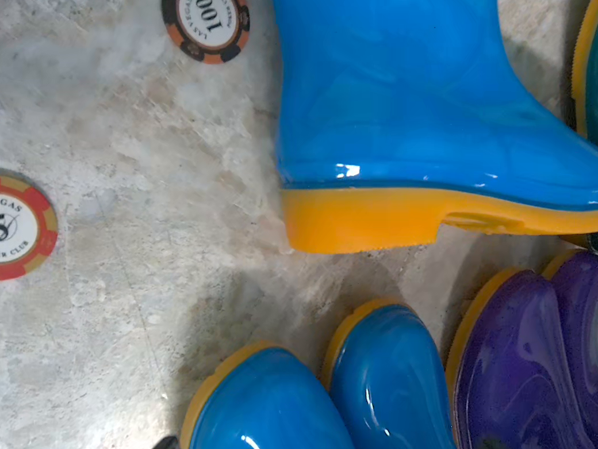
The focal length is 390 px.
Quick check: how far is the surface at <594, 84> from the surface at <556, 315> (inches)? 6.5 in
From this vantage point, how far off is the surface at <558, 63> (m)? 0.297 m
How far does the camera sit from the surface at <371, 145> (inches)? 6.6 in
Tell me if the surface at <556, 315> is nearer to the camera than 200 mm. no
